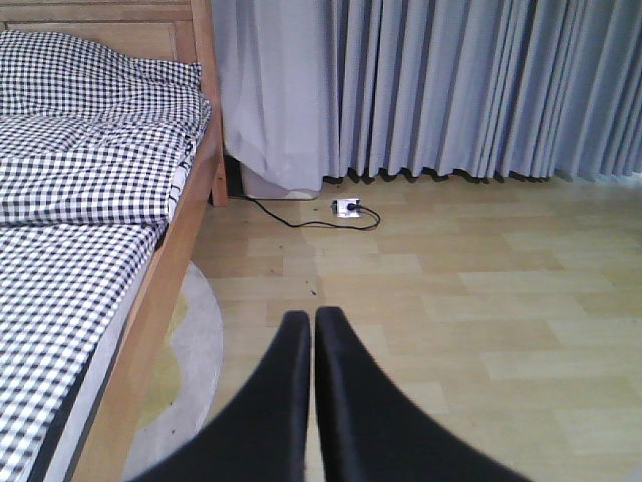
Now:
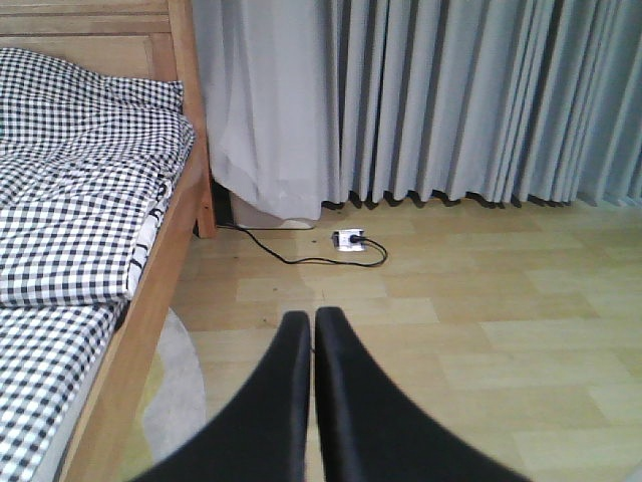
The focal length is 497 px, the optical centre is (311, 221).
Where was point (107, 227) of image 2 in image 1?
[150, 167]
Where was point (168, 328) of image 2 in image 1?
[188, 275]
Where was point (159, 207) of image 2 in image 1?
[187, 161]
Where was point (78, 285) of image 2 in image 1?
[130, 207]
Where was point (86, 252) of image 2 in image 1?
[135, 184]
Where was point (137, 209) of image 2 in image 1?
[172, 156]
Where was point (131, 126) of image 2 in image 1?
[158, 99]
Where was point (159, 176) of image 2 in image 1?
[186, 136]
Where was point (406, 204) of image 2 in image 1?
[399, 179]
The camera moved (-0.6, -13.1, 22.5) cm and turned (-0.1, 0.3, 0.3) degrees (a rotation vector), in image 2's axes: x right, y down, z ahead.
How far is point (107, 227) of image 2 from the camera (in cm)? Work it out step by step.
Match in image 1: (150, 167)
Lens distortion: small
Corrected for the turn = (150, 167) rotated by (0.1, -0.3, -0.3) degrees = (147, 167)
Disparity in y = 167 − 227 = -60 px
Pixels from centre = 167 − 221 = -54 px
Depth = (focal length × move down − pixels from centre × move ahead) ÷ disparity = (497 × (-13.1) − (-54) × 22.5) ÷ (-60) = (-6510.7 − (-1215)) ÷ (-60) = -5295.7 ÷ (-60) = 88.3 cm
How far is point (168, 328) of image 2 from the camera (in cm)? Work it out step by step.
Match in image 1: (188, 275)
Lens distortion: small
Corrected for the turn = (188, 275) rotated by (0.1, -0.3, -0.3) degrees = (186, 275)
Disparity in y = 275 − 328 = -53 px
Pixels from centre = 275 − 221 = 54 px
Depth = (focal length × move down − pixels from centre × move ahead) ÷ disparity = (497 × (-13.1) − 54 × 22.5) ÷ (-53) = (-6510.7 − 1215) ÷ (-53) = -7725.7 ÷ (-53) = 145.8 cm
